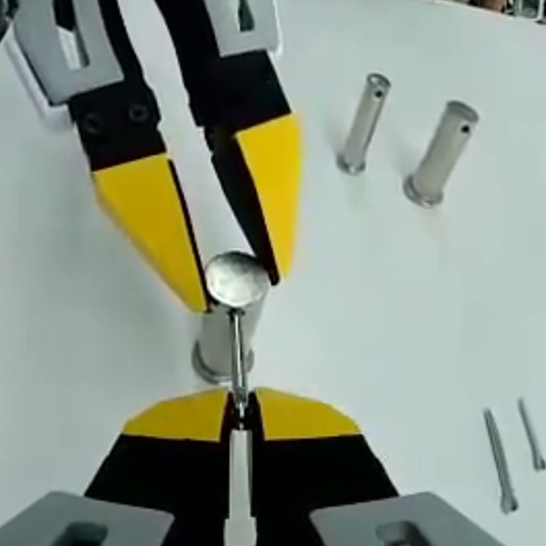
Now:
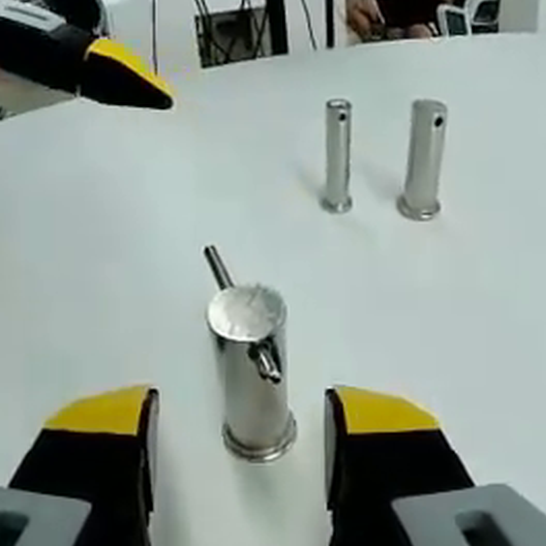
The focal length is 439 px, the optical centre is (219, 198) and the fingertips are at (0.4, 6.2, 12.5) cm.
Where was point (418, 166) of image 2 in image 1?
[435, 157]
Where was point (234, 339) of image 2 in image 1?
[220, 301]
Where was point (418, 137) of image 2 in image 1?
[443, 134]
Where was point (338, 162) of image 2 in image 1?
[363, 130]
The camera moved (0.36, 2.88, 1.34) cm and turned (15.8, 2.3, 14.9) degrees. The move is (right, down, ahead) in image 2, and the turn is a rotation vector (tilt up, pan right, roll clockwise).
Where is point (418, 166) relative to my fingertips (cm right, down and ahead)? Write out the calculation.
Match in image 1: (435, 157)
Lens distortion: too large to triangulate
Depth ≈ 21.7 cm
Right of the camera ≈ 10.7 cm
Down from the camera ≈ -1.7 cm
From the fingertips = (right, down, depth) - fingertips = (10.7, -1.7, 21.7) - (0.4, 6.2, 12.5) = (10.3, -7.9, 9.2) cm
Between the fingers? no
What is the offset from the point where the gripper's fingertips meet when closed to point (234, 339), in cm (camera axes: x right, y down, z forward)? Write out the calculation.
Match in image 1: (220, 301)
Lens distortion: small
Corrected for the turn = (220, 301) rotated by (-15.8, -2.3, -14.9) degrees = (248, 438)
Parallax in y = 438 - 339 = 99 px
Pixels from centre = 438 - 198 = 240 px
Depth = (focal length * move down - pixels from centre * move ahead) / parallax = (439 * 2.88 - 240 * 1.34) / 99 = (1264.32 - 321.6) / 99 = 942.72 / 99 = 9.5 cm
Right of the camera ≈ 0.3 cm
Down from the camera ≈ 3.2 cm
From the fingertips = (right, down, depth) - fingertips = (0.3, 3.2, 9.5) - (0.4, 6.2, 12.5) = (-0.1, -3.0, -3.0) cm
Between the fingers? no
